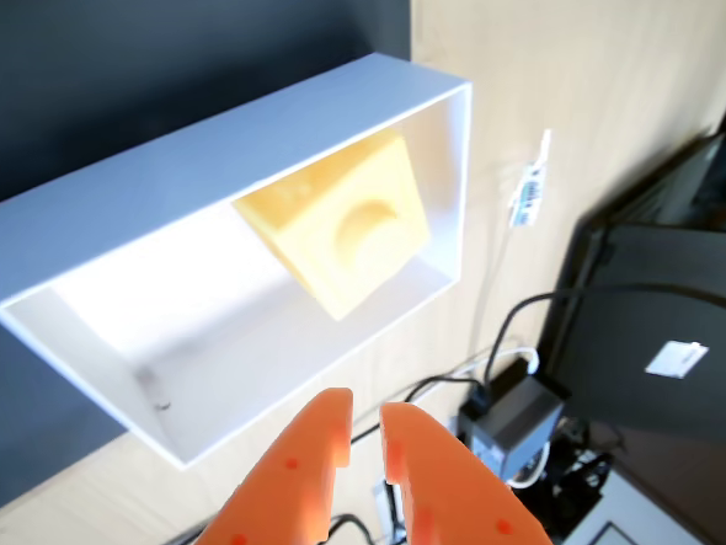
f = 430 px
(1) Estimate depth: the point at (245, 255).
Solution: 0.209m.
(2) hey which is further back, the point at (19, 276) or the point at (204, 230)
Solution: The point at (204, 230).
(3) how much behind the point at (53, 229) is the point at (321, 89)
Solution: 0.051m.
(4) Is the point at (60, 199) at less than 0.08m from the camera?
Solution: No.
